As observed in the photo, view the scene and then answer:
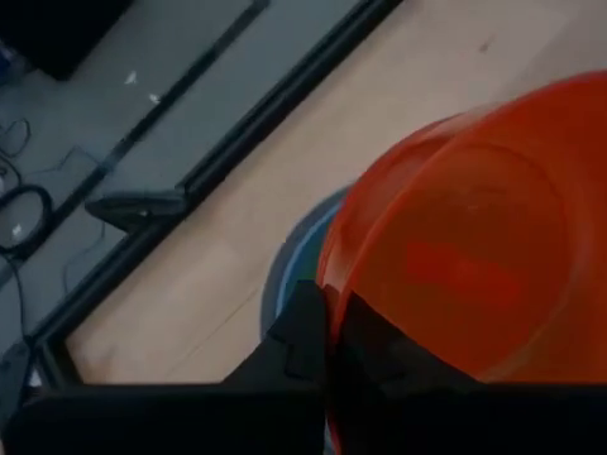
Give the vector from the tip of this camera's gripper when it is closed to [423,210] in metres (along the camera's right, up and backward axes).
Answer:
(0.031, 0.025, -0.018)

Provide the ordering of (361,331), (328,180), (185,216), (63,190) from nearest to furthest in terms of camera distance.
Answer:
(361,331)
(328,180)
(185,216)
(63,190)

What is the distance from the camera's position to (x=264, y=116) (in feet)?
1.171

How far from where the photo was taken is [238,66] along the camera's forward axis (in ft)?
4.661

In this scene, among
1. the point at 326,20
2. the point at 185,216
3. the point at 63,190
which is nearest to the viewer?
the point at 185,216

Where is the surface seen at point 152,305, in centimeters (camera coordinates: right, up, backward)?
(-13.2, -6.8, -35.2)

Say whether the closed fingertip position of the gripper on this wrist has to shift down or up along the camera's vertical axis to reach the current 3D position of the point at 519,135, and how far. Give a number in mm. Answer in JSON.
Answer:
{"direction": "up", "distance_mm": 47}

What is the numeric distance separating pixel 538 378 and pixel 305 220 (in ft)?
0.464

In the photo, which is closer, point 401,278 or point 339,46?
point 401,278

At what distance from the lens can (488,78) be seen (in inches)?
12.65

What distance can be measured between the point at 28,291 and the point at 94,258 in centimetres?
29.7

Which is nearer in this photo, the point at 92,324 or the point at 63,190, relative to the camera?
the point at 92,324

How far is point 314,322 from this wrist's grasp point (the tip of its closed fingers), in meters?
0.030

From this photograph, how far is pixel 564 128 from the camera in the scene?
0.118 m

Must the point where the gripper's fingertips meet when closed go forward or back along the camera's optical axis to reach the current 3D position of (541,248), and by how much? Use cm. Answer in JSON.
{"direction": "forward", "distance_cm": 2.5}

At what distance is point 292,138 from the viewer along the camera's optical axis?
36.2 centimetres

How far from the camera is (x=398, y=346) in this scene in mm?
71

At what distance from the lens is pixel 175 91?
147.5cm

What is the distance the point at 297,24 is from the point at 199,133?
1.645 feet

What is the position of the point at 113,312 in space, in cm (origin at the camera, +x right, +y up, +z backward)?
(-17.3, -7.7, -36.3)

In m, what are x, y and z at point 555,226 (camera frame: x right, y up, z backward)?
(0.081, 0.000, -0.134)

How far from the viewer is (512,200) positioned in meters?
0.130

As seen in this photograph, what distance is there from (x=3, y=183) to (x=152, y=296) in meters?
1.681

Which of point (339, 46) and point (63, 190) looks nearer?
point (339, 46)

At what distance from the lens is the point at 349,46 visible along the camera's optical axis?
363 mm

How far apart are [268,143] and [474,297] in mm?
266

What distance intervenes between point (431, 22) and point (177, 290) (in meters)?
0.317
